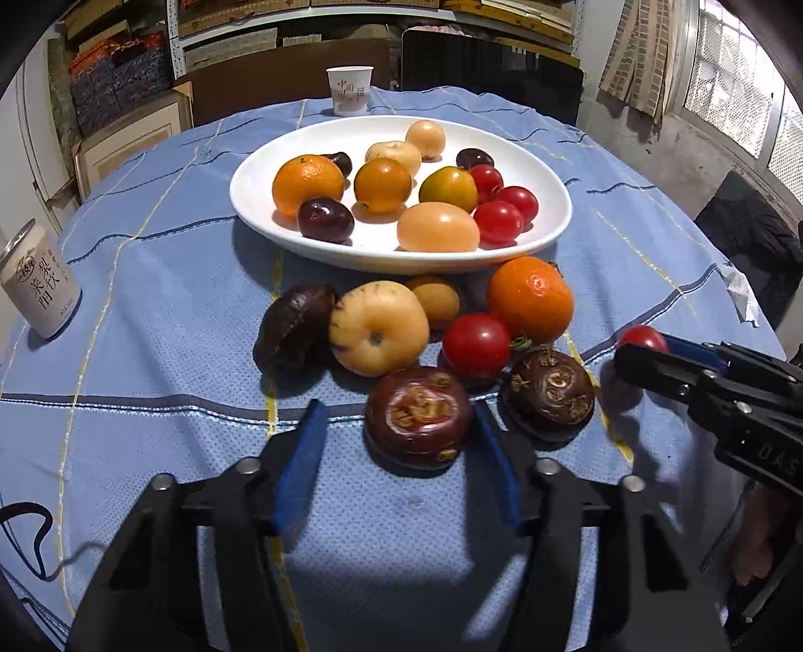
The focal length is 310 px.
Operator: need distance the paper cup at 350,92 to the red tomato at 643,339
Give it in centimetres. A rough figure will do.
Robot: approx. 48 cm
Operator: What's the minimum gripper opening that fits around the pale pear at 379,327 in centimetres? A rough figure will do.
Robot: approx. 4 cm
